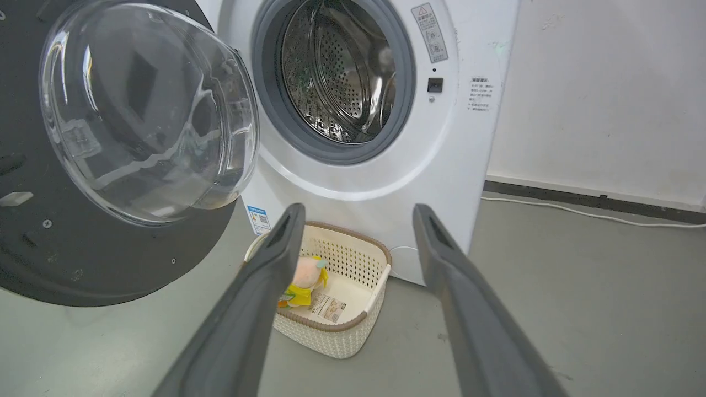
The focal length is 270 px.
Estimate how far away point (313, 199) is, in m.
0.655
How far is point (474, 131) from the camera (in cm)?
41.8
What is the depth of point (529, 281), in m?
0.674
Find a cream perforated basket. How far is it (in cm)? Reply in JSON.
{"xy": [359, 258], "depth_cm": 65.7}
